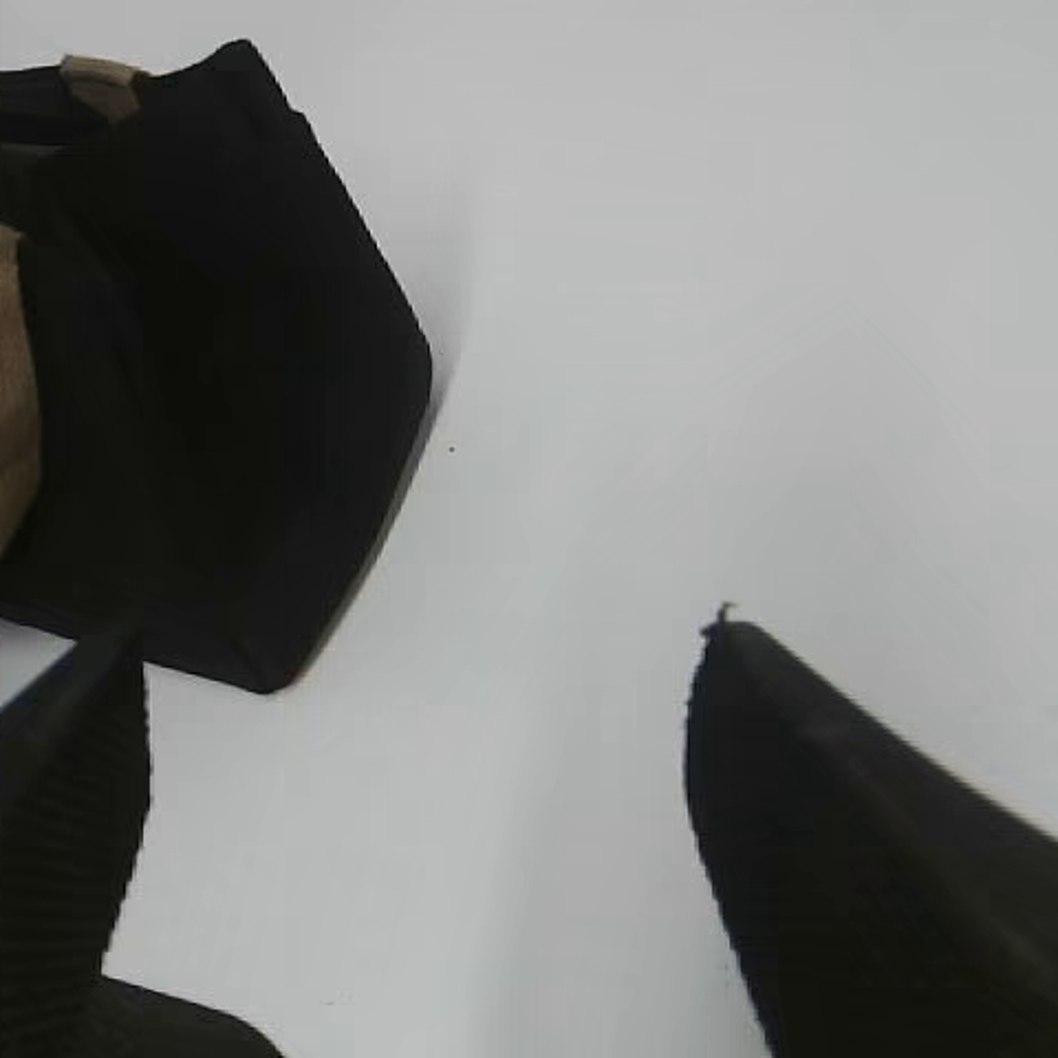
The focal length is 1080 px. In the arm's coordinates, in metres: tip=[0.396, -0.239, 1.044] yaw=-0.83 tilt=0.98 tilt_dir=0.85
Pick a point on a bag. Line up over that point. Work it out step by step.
Bag: pixel (228, 331)
Where the gripper would land: (549, 992)
Error right in the picture ≈ -0.075 m
Error up in the picture ≈ 0.166 m
Picture right, in the arm's axes = (cos(yaw), sin(yaw)) = (cos(-0.83), sin(-0.83)) = (0.675, -0.738)
Picture up, in the arm's axes = (-sin(yaw), cos(yaw)) = (0.738, 0.675)
Move = error right * picture right + error up * picture up = -0.075 * (0.675, -0.738) + 0.166 * (0.738, 0.675) = (0.072, 0.167) m
Target = tip + move = (0.396, -0.239) + (0.072, 0.167) = (0.468, -0.072) m
Length of the move = sqrt(0.072^2 + 0.167^2) = 0.182 m
Lined up before the move (within 0.02 m)? 0.182 >= 0.02, so no
